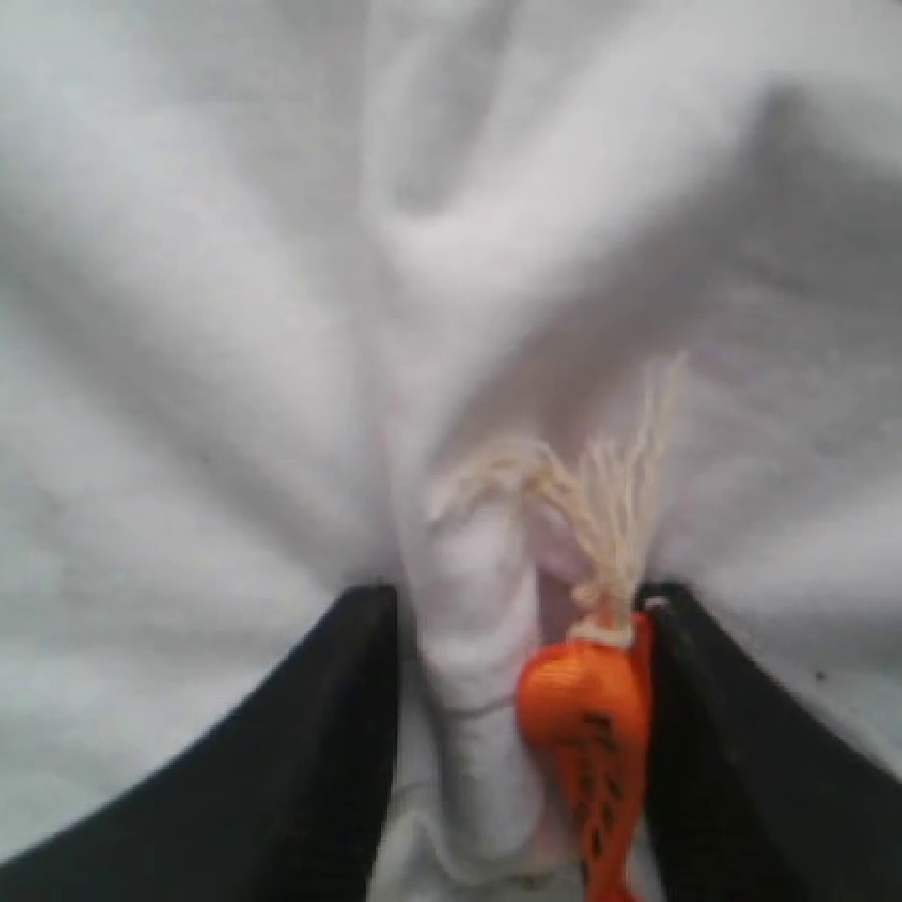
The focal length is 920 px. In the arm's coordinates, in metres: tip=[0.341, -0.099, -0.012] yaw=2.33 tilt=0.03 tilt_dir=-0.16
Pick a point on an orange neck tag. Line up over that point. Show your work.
Orange neck tag: pixel (585, 735)
Going straight down, the gripper lands at: (524, 656)
Error right in the picture ≈ 0.007 m
Error up in the picture ≈ 0.003 m
Picture right, in the arm's axes = (cos(yaw), sin(yaw)) = (cos(2.33), sin(2.33)) = (-0.688, 0.725)
Picture up, in the arm's axes = (-sin(yaw), cos(yaw)) = (-0.725, -0.688)
Move = error right * picture right + error up * picture up = 0.007 * (-0.688, 0.725) + 0.003 * (-0.725, -0.688) = (-0.007, 0.003) m
New position = tip + move = (0.341, -0.099) + (-0.007, 0.003) = (0.334, -0.096) m
Length of the move = sqrt((-0.007)^2 + 0.003^2) = 0.008 m
Lined up before the move (within 0.02 m)? 0.008 < 0.02, so yes
